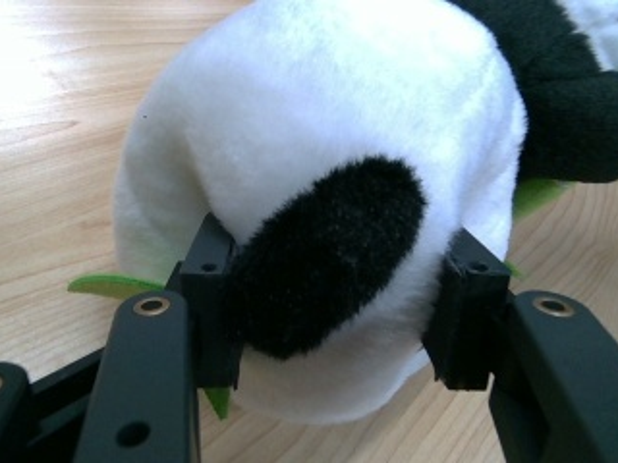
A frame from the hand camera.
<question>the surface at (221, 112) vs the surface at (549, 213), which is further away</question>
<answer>surface at (549, 213)</answer>
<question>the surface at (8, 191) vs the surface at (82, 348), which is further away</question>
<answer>surface at (8, 191)</answer>
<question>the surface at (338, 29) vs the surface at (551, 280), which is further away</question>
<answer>surface at (551, 280)</answer>
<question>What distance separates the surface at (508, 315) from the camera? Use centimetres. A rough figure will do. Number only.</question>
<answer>8</answer>
